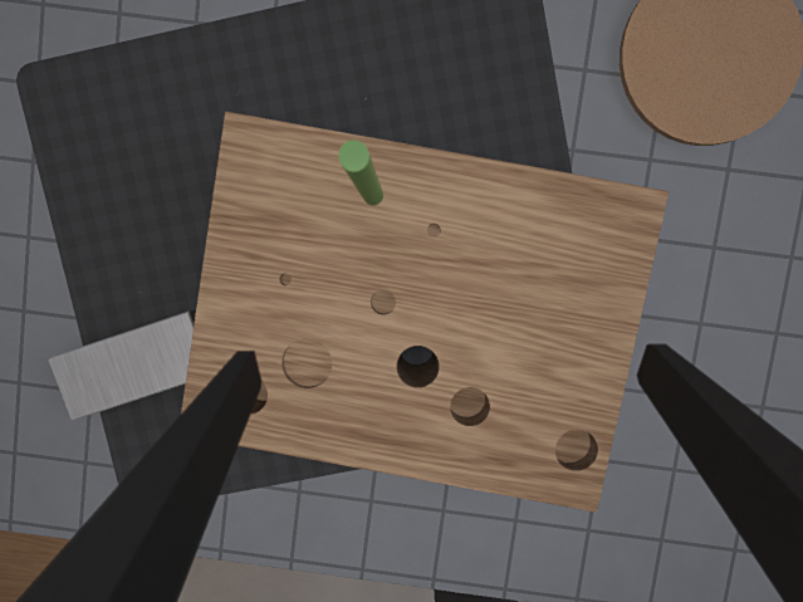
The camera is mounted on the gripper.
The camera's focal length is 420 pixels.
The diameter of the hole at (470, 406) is 1.9 cm.
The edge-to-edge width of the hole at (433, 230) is 0.6 cm.
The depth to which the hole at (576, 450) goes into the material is 0.9 cm.
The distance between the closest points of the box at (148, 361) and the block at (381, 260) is 0.4 cm.
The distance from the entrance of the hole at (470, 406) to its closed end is 1.3 cm.
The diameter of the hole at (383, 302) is 1.2 cm.
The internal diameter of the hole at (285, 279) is 0.6 cm.
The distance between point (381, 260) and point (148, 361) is 15.5 cm.
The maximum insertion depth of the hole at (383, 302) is 0.7 cm.
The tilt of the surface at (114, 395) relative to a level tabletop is 0°.
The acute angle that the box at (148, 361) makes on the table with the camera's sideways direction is 18°.
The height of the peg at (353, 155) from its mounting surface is 6.8 cm.
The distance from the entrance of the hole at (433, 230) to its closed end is 0.5 cm.
